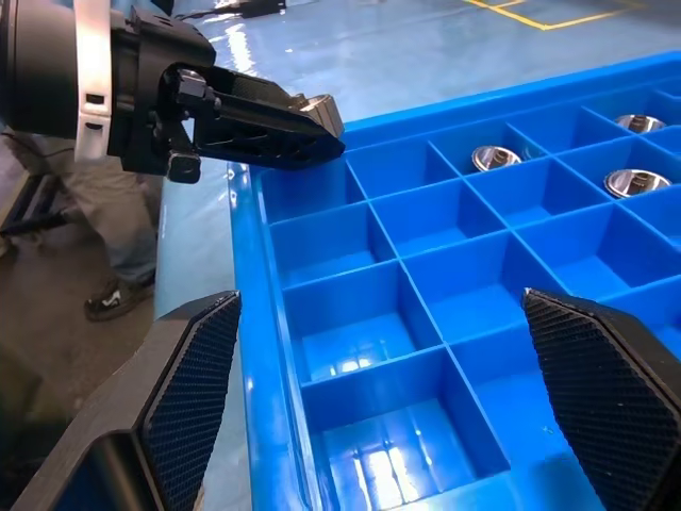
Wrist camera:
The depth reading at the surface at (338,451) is 0.169 m.
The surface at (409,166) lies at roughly 0.272 m from the camera.
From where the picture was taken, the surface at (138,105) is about 0.161 m away.
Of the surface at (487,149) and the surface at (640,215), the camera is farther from the surface at (487,149).
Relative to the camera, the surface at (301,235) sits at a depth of 0.234 m.
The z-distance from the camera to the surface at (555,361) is 0.091 m.
